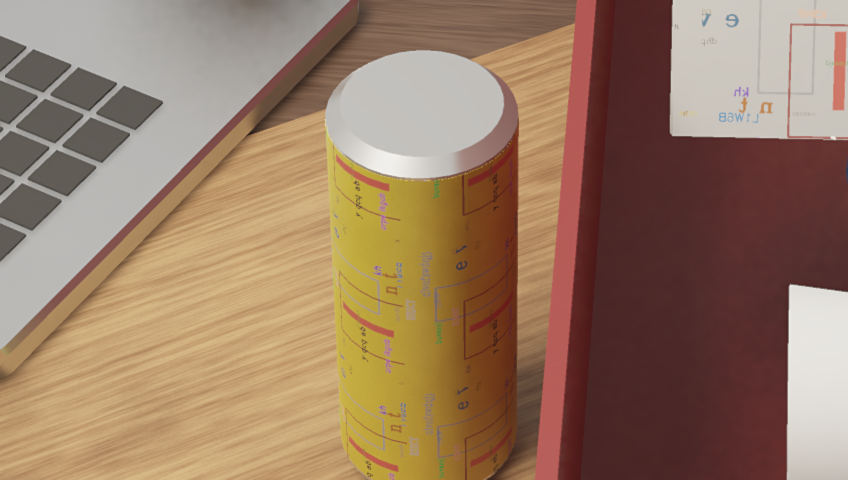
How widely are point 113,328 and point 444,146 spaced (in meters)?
0.18

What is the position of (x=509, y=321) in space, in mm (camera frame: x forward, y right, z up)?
(892, 25, -23)

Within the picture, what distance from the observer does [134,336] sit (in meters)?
0.98

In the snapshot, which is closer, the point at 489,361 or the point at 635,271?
the point at 489,361

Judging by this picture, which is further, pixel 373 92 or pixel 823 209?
pixel 823 209

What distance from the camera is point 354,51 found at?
3.543ft

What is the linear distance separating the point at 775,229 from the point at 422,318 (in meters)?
0.18

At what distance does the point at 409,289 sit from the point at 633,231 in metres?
0.16

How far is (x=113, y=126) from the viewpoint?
1.03 m

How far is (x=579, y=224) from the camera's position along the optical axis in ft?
2.54

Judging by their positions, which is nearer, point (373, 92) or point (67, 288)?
point (373, 92)

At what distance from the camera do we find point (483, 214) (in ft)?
2.79

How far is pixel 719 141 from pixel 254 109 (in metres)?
0.16

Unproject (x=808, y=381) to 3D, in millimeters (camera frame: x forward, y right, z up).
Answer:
(751, 93, -34)

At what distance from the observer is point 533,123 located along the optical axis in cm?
104.9

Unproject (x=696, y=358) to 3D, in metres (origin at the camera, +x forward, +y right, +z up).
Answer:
(0.962, 0.084, -0.037)

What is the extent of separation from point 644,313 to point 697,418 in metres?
0.05

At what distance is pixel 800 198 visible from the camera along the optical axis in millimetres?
1015

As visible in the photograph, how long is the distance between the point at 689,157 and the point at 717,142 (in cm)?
1.2

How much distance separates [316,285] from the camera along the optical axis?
3.257 ft

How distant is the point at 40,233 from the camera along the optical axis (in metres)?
0.99
